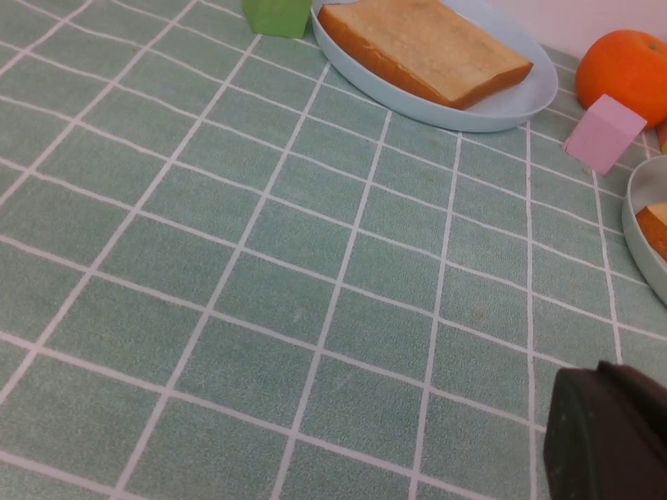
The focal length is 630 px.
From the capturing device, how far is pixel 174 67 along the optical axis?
355 mm

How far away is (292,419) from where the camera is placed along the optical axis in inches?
8.88

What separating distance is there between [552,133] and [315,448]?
0.31 metres

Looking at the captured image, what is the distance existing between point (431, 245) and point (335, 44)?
0.511ft

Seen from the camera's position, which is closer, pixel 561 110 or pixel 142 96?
pixel 142 96

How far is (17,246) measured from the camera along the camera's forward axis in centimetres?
24.1

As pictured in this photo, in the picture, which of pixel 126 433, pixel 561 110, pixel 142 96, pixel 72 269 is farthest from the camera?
pixel 561 110

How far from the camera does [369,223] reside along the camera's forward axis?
314 mm

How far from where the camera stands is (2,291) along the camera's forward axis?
0.23 m

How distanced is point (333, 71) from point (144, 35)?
11.6 centimetres

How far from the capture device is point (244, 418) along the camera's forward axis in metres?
0.22

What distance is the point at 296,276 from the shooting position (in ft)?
0.90

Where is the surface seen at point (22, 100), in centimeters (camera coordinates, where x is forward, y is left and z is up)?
(29.8, 14.4, 7.0)

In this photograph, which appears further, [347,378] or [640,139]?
[640,139]

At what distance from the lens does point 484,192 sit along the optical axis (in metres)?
0.37

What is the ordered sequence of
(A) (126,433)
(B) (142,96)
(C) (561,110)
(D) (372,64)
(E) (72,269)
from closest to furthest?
(A) (126,433) < (E) (72,269) < (B) (142,96) < (D) (372,64) < (C) (561,110)

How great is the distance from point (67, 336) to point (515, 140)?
308mm

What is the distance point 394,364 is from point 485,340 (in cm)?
5.2

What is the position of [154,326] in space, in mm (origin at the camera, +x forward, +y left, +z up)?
(235, 66, -28)

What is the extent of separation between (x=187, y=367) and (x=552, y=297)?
0.19 m

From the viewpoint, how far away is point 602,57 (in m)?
0.45

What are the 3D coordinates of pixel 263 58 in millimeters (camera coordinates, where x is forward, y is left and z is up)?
(391, 43, 118)

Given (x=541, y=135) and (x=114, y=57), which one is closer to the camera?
(x=114, y=57)
